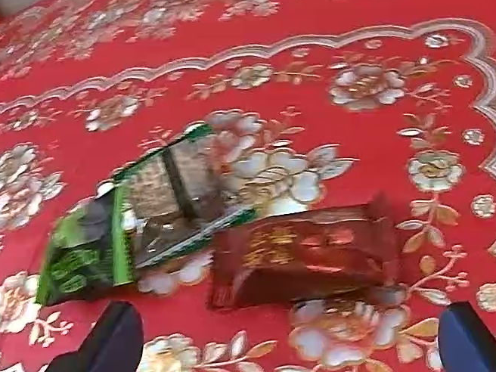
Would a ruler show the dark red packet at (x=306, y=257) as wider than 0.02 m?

Yes.

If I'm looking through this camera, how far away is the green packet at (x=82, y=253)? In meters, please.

It's 0.214 m away.

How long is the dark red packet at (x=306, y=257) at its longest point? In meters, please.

Approximately 0.081 m.

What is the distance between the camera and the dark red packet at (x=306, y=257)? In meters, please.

Approximately 0.182 m.

